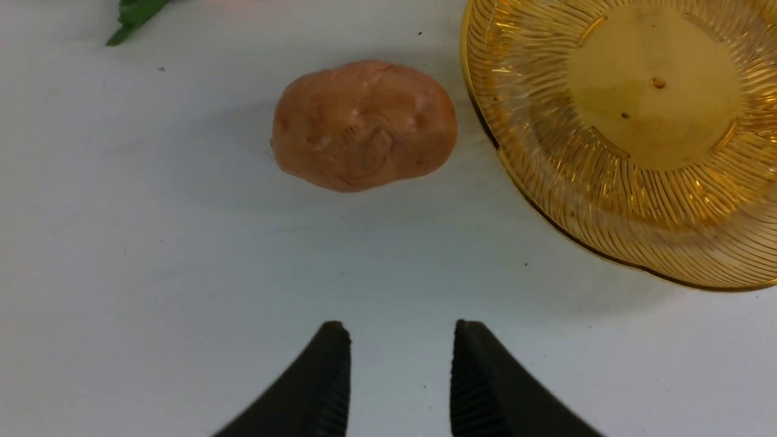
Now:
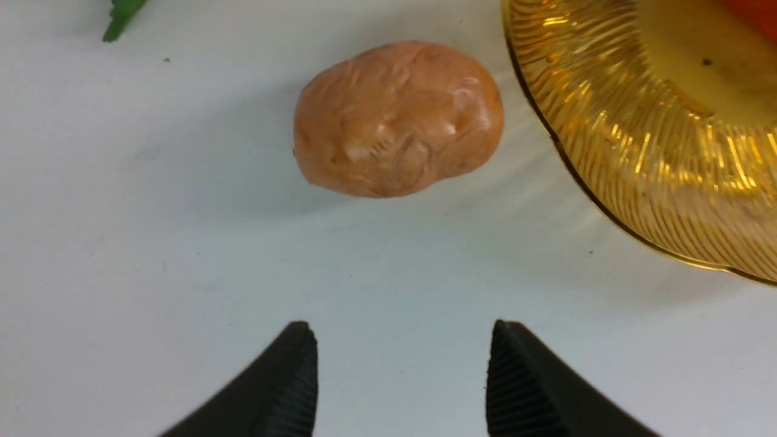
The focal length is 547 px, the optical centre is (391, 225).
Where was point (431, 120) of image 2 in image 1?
[397, 115]
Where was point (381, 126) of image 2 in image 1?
[354, 112]
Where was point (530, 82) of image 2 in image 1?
[481, 107]
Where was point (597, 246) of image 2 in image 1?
[535, 259]
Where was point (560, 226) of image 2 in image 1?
[503, 239]
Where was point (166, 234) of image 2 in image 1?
[135, 217]
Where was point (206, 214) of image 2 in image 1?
[178, 202]
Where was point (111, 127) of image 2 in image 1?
[101, 117]
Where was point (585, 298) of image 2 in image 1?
[524, 306]
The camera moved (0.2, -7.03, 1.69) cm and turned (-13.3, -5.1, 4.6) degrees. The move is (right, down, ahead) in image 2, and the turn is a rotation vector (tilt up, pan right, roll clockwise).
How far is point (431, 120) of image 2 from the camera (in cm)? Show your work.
Match in image 1: (397, 115)
Lens distortion: small
Corrected for the turn = (397, 115) rotated by (13.3, 5.1, -4.6) degrees = (433, -29)
Disparity in y = -29 - 120 = -149 px
Pixels from centre = -29 - 225 = -254 px
Depth = (focal length × move down - pixels from centre × move ahead) / disparity = (547 × (-7.03) - (-254) × 1.69) / (-149) = (-3845.41 - (-429.26)) / (-149) = -3416.15 / (-149) = 22.9 cm
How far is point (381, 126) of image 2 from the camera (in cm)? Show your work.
Match in image 1: (354, 112)
Lens distortion: small
Corrected for the turn = (354, 112) rotated by (13.3, 5.1, -4.6) degrees = (387, -27)
Disparity in y = -27 - 126 = -153 px
Pixels from centre = -27 - 225 = -252 px
Depth = (focal length × move down - pixels from centre × move ahead) / disparity = (547 × (-7.03) - (-252) × 1.69) / (-153) = (-3845.41 - (-425.88)) / (-153) = -3419.53 / (-153) = 22.3 cm
